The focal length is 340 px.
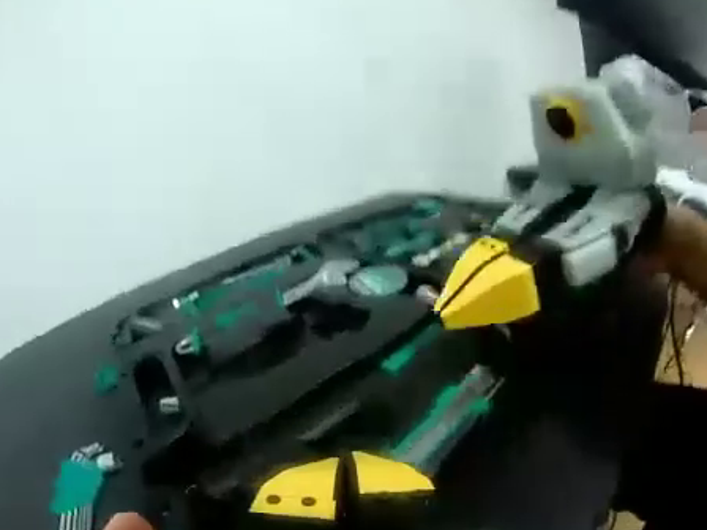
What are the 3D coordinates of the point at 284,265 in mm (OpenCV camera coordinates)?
(-83, 0, 400)

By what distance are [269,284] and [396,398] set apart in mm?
215

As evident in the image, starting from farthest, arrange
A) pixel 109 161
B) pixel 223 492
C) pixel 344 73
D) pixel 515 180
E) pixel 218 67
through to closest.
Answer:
1. pixel 515 180
2. pixel 344 73
3. pixel 218 67
4. pixel 109 161
5. pixel 223 492

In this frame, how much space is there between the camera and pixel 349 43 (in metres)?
0.716

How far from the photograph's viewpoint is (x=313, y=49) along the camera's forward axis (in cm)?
66.6

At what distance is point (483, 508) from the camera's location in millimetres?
106

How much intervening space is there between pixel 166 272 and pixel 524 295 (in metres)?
0.637

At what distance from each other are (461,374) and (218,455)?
0.145 meters

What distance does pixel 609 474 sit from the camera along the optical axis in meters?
0.100

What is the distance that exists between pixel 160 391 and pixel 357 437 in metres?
0.150

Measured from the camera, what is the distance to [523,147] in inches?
52.89

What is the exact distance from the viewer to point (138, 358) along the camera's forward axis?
237 millimetres

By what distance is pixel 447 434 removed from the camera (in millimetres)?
144

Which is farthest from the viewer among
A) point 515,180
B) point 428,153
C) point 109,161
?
point 515,180

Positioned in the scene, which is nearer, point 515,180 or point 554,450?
point 554,450

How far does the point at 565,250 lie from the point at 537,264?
0.018m

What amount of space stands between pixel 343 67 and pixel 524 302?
2.568 feet

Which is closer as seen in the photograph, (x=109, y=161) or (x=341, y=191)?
(x=109, y=161)

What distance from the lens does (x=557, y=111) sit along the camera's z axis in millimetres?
151

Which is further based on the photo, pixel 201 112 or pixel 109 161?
pixel 201 112

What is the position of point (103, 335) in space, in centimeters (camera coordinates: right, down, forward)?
(-34.5, 8.5, 35.9)

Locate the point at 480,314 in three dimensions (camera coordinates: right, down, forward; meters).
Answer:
(0.059, 0.022, 0.146)

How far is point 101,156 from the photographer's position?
0.457 metres
